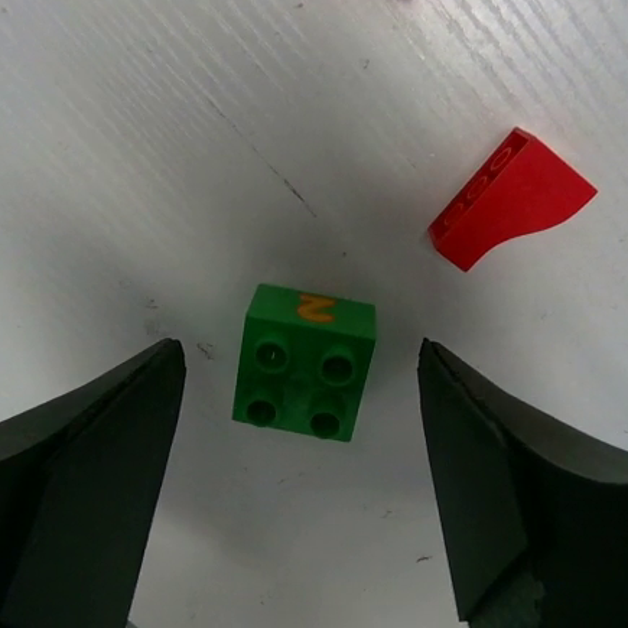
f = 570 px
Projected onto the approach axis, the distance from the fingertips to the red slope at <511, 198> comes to 0.01 metres.
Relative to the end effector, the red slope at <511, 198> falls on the right.
